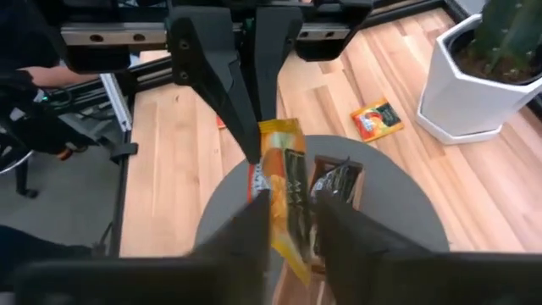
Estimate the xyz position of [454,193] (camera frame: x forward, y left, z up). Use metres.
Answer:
(0.407, -0.278, -0.059)

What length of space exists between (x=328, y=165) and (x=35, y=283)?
0.388m

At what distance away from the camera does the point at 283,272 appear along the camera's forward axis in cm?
35.5

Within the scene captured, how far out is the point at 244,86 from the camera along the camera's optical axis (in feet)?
0.467

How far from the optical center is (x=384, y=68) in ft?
1.792

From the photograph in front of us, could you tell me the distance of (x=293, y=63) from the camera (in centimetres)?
60.0

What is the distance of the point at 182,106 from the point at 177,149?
0.367ft

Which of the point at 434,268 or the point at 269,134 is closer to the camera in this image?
the point at 434,268

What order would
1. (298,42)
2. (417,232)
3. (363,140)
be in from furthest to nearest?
(363,140)
(417,232)
(298,42)

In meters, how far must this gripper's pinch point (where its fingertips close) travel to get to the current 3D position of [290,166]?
0.022

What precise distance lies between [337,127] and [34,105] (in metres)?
0.699

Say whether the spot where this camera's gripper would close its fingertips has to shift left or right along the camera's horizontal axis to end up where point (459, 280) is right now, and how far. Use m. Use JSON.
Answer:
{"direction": "right", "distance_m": 0.016}

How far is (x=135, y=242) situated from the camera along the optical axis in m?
0.468

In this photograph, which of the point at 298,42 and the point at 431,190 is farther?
the point at 431,190

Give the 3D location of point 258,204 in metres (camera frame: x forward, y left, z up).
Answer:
(0.088, 0.003, -0.016)

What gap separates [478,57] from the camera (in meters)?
0.357

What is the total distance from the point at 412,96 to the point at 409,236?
26.0 centimetres

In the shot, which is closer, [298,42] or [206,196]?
[298,42]

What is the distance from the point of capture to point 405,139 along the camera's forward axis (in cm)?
46.4

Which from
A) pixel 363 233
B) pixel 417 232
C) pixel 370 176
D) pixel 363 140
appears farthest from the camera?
pixel 363 140

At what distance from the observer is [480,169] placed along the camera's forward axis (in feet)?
1.367

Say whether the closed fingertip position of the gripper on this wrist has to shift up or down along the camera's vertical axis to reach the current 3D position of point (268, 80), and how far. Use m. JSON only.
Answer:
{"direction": "up", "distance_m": 0.058}

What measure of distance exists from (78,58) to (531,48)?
459 mm

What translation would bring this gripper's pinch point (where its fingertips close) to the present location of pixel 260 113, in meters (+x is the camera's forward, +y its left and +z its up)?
(0.034, 0.015, 0.039)

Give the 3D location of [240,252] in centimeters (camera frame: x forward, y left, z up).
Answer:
(5.9, 0.6, -2.1)

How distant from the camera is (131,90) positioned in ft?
2.123

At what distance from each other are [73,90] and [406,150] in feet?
2.483
